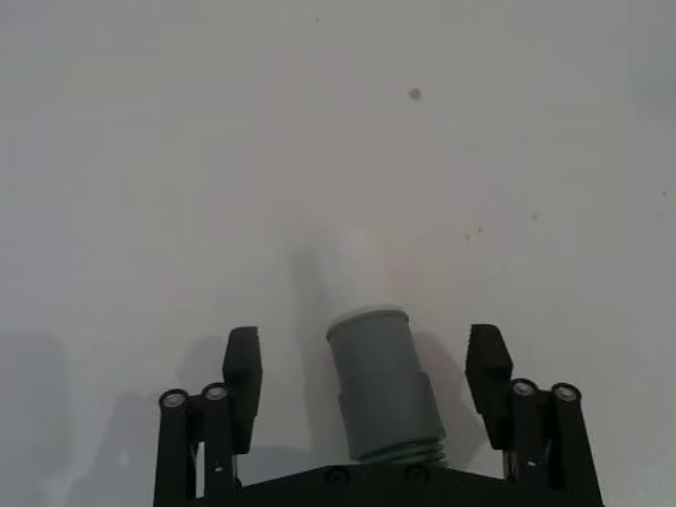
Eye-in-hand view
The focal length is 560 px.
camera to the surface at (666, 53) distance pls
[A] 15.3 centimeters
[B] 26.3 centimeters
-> [B]
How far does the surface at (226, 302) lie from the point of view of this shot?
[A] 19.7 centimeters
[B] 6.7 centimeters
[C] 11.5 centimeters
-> [A]
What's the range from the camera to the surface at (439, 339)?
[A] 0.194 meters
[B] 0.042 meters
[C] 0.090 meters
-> [A]
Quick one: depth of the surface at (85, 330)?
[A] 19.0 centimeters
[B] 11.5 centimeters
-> [A]
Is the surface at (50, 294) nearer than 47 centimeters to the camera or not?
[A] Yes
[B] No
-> [A]
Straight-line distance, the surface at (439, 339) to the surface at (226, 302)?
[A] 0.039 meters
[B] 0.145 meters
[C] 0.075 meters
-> [C]
